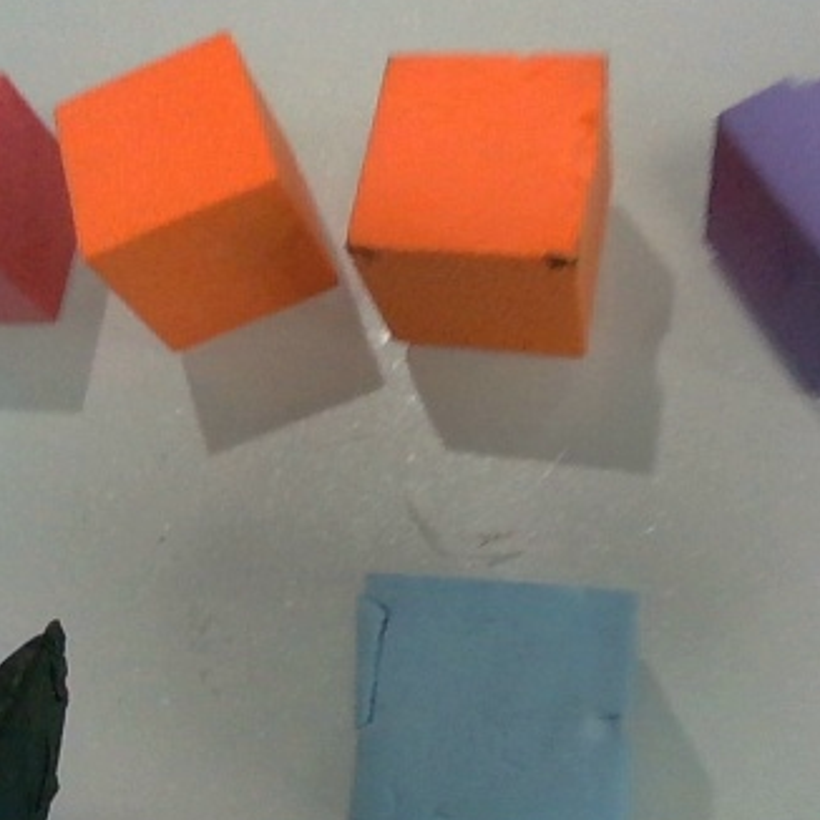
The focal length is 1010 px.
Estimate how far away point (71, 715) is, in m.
0.30
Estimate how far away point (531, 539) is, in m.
0.28
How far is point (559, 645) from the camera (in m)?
0.21
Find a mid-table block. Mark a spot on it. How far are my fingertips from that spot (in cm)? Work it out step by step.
Where the fingertips would meet: pixel (437, 647), depth ≈ 10.0 cm
Mid-table block: pixel (496, 735), depth ≈ 20.4 cm
Forward = object depth − fingertip depth = 20.4 − 10.0 = 10.4 cm
Right of the fingertips ≈ 2.0 cm
Down from the fingertips ≈ 4.1 cm
Straight-line distance = √(forward² + right² + down²) = √(10.4² + 2.0² + 4.1²) = 11.4 cm
